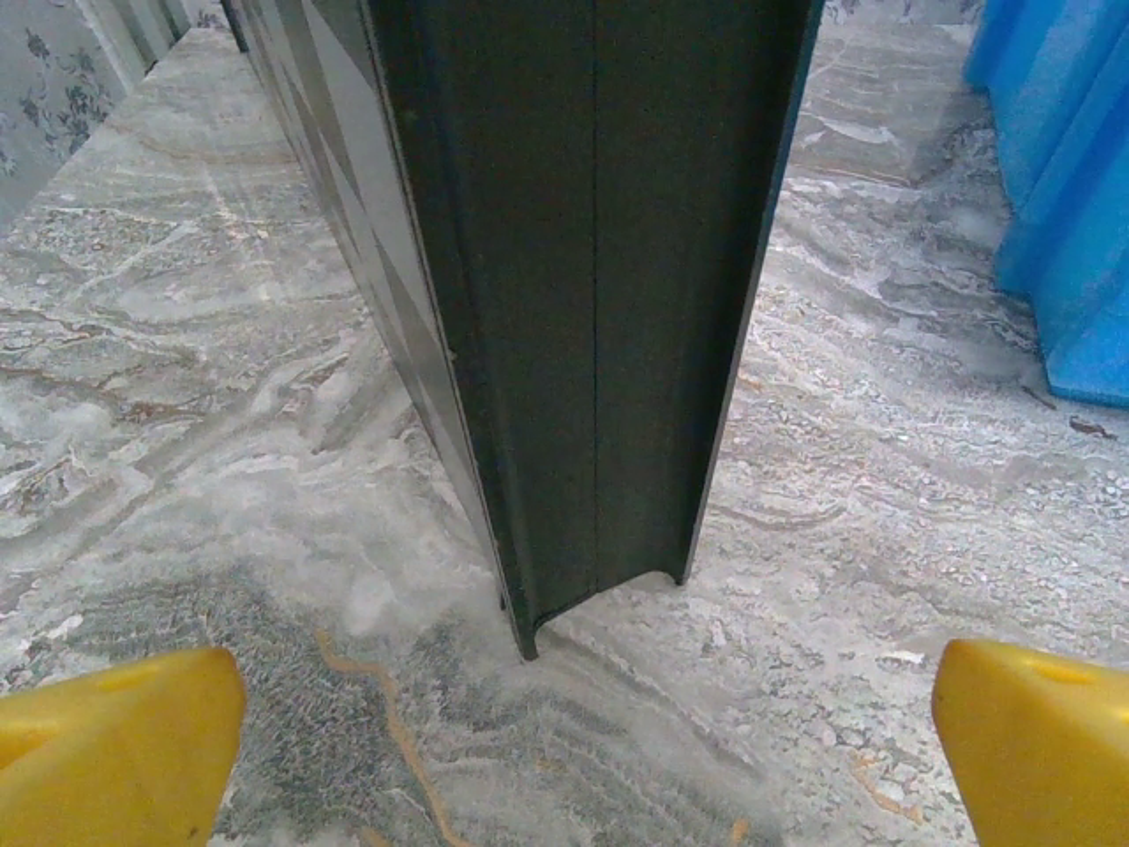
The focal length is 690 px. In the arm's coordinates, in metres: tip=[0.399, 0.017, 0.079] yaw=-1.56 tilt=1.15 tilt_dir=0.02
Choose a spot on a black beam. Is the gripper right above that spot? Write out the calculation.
Black beam: pixel (583, 265)
Where the gripper would land: (587, 792)
Gap right in the image ≈ 0.001 m
Gap up in the image ≈ 0.035 m
Image right, in the arm's axes = (cos(yaw), sin(yaw)) = (cos(-1.56), sin(-1.56)) = (0.011, -1.000)
Image up, in the arm's axes = (-sin(yaw), cos(yaw)) = (1.000, 0.011)
Move = gap right × image right + gap up × image up = 0.001 × (0.011, -1.000) + 0.035 × (1.000, 0.011) = (0.035, -0.001) m
New position = tip + move = (0.399, 0.017) + (0.035, -0.001) = (0.434, 0.016) m
Length of the move = √(0.035² + (-0.001)²) = 0.035 m
Lined up (within 0.02 m)? 0.035 ≥ 0.02, so no
